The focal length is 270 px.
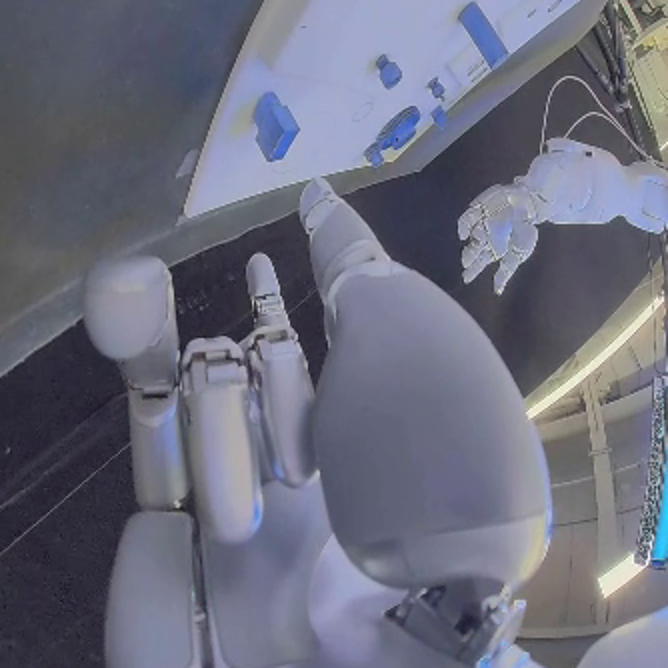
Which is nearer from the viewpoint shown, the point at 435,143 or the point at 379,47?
the point at 379,47

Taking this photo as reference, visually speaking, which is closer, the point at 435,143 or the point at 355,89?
the point at 355,89

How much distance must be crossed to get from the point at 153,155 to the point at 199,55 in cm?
5.0

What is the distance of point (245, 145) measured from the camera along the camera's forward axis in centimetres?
14.9

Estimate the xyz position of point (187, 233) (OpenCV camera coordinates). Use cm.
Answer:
(-12.6, -6.7, 20.4)

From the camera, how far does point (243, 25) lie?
3.07 inches

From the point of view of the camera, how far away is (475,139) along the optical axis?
0.667 metres

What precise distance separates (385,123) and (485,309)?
1.100m

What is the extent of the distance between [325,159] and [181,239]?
0.153 metres

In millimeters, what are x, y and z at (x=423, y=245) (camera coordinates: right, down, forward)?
(384, -304, 1096)

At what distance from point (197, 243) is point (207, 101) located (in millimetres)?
148

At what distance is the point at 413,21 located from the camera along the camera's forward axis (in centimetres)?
10.3

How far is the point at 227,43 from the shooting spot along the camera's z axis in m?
0.082

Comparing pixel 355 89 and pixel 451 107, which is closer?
pixel 355 89

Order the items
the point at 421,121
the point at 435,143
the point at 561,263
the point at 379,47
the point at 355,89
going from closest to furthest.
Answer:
the point at 379,47 → the point at 355,89 → the point at 421,121 → the point at 435,143 → the point at 561,263

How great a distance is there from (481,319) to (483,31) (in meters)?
1.209

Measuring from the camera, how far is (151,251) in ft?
0.592

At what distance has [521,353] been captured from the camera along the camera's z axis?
1179 millimetres

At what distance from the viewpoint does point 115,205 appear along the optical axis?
112 millimetres

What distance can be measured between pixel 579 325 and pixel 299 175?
151.3 centimetres

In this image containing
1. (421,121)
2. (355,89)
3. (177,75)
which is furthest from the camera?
(421,121)

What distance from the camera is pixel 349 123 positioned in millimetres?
210

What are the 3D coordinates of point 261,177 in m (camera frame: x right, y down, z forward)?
(-0.060, -0.102, 0.201)
